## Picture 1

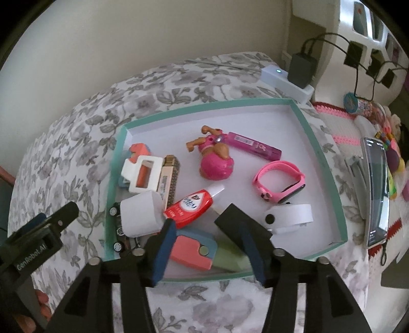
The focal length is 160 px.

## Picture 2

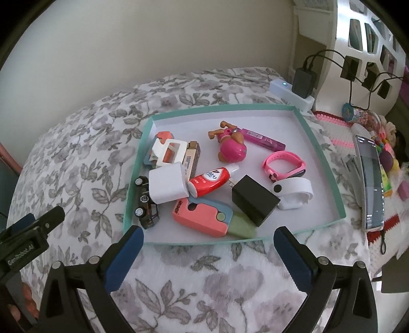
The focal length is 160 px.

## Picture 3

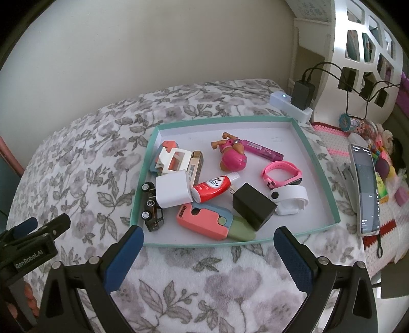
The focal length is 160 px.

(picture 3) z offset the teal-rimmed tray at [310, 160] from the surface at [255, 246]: 2 inches
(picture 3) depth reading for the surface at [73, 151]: 14 inches
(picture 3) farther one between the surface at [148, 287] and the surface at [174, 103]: the surface at [174, 103]
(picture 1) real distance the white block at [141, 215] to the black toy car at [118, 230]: 2 inches
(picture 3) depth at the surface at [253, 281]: 6 inches
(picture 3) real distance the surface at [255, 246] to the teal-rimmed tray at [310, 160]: 7 inches
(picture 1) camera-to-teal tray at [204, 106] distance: 9 inches
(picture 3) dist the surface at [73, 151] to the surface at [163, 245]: 17 inches
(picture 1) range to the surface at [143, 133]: 10 inches
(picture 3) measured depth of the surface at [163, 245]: 7 inches
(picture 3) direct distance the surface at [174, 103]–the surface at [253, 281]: 18 inches
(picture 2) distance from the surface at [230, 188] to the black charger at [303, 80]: 11 inches
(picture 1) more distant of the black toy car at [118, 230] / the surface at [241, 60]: the surface at [241, 60]
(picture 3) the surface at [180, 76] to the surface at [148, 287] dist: 24 inches
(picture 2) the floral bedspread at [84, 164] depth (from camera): 11 inches
